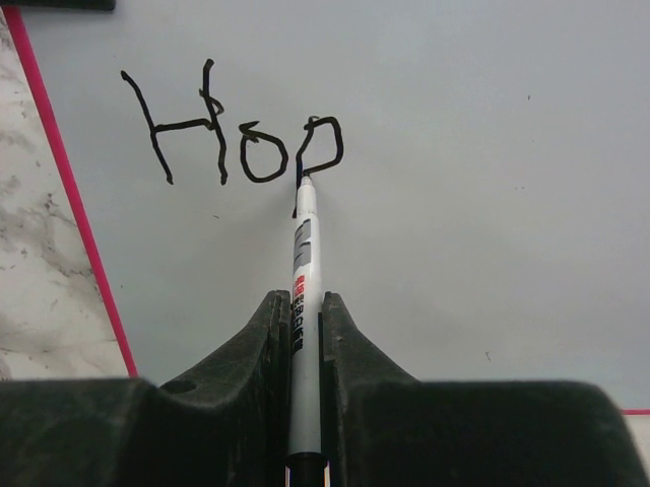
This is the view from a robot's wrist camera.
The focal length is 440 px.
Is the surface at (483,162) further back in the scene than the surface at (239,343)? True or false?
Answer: true
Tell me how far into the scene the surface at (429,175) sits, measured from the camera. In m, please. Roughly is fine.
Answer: 0.21 metres from the camera.
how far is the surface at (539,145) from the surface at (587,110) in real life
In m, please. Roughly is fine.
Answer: ~0.02 metres
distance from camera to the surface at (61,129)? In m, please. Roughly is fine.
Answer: Roughly 0.19 metres.
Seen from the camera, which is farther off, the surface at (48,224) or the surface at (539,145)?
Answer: the surface at (48,224)
